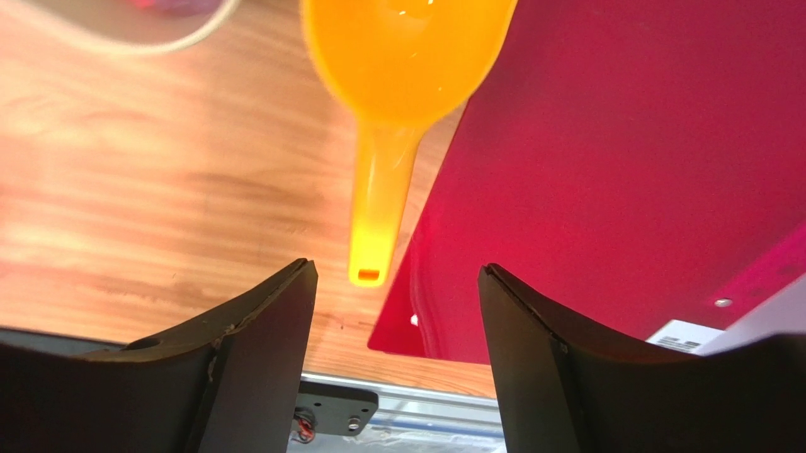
Input: Is the gap between the fingertips and the yellow plastic scoop near (404, 52) smaller than 120 millimeters?
1: Yes
2: No
Output: 1
